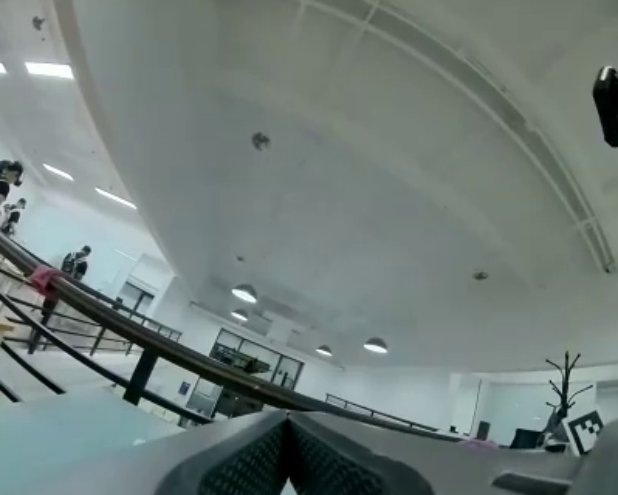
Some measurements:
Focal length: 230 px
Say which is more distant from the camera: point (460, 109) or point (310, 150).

point (310, 150)

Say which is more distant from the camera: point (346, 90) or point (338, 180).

point (338, 180)

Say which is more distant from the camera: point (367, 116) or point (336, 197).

point (336, 197)

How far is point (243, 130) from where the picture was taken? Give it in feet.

Depth: 8.8 feet.

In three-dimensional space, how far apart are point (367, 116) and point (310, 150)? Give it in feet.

About 2.4 feet, straight-line.

